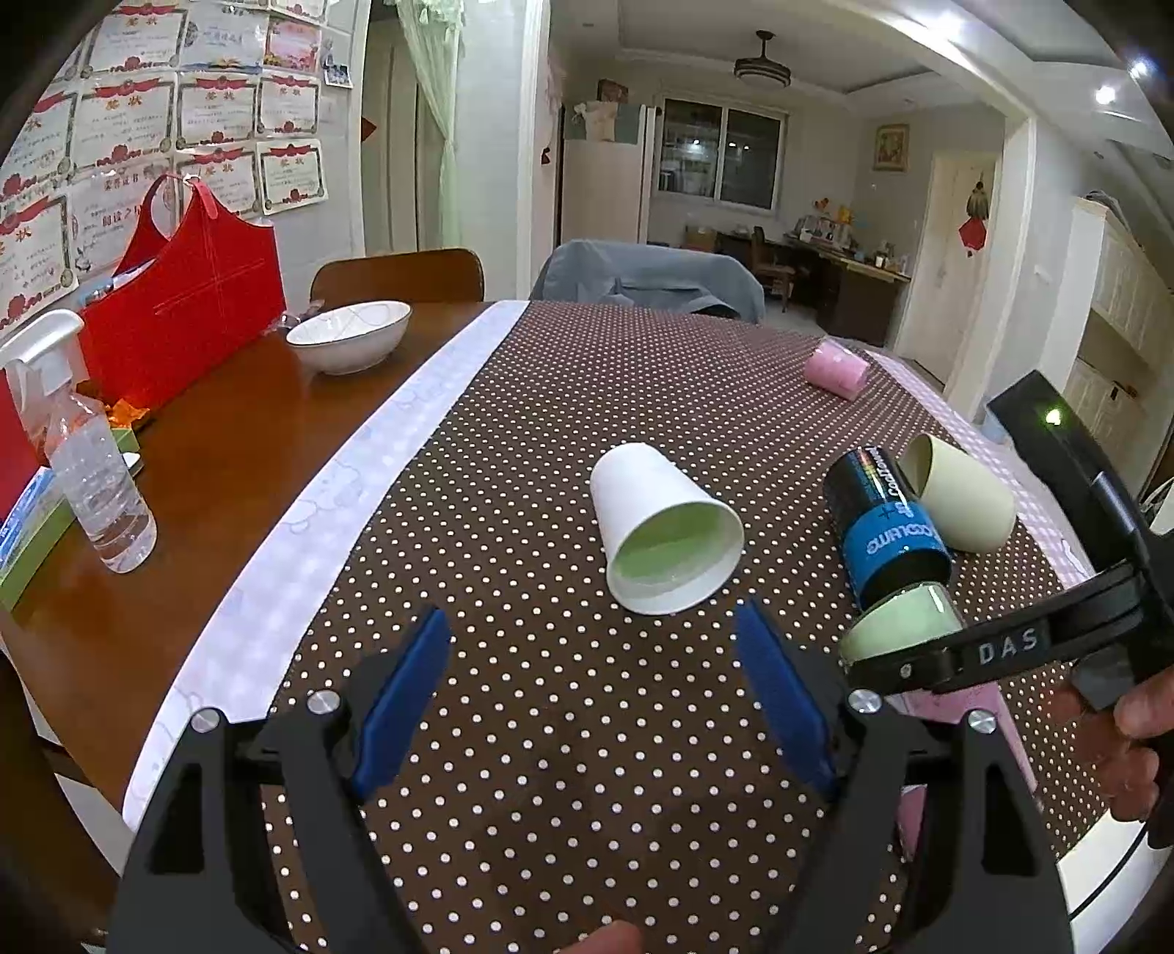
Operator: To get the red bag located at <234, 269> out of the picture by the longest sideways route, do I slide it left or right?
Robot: right
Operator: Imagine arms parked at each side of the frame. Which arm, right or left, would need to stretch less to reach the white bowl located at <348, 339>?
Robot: left
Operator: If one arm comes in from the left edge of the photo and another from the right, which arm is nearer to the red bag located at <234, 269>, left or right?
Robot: left
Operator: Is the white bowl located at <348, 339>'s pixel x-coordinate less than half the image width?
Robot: yes
